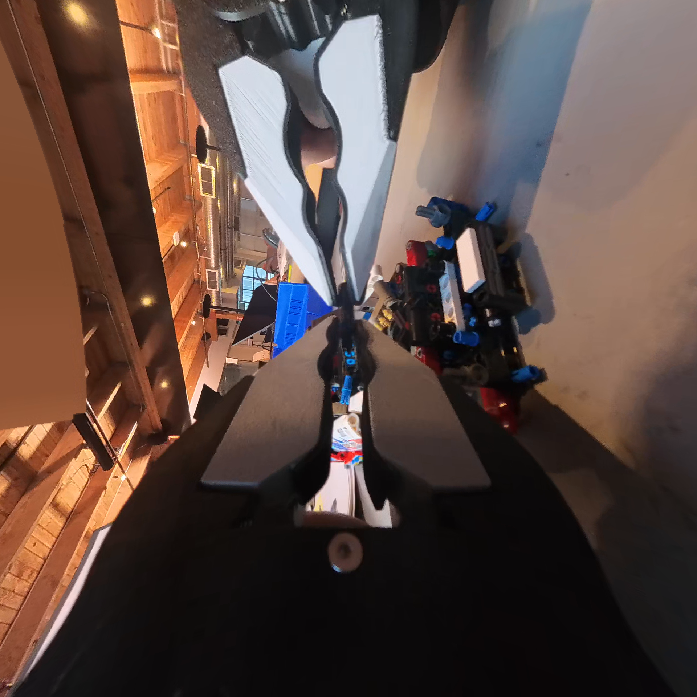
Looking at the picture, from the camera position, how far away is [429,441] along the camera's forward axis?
7.4 centimetres

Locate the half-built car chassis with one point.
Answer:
(471, 309)

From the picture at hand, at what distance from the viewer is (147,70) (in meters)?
4.94

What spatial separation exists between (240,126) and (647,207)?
0.14m

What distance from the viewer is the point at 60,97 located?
279.2cm

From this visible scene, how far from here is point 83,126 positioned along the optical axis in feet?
9.95

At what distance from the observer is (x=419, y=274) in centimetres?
14.2

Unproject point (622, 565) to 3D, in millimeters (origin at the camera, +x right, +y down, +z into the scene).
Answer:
(70, 56, 75)

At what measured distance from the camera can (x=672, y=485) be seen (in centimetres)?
6.8

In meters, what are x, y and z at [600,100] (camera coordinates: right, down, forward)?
(0.081, -0.080, 0.094)

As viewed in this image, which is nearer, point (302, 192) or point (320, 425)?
point (320, 425)

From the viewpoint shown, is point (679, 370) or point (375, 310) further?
point (375, 310)

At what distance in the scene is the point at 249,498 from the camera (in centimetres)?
6.2

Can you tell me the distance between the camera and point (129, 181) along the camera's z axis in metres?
3.41

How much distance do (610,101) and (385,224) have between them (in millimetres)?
216

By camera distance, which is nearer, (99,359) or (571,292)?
(571,292)

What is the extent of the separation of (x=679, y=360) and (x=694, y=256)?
25 mm

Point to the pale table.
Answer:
(603,188)

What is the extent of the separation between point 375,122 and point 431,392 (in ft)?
0.34
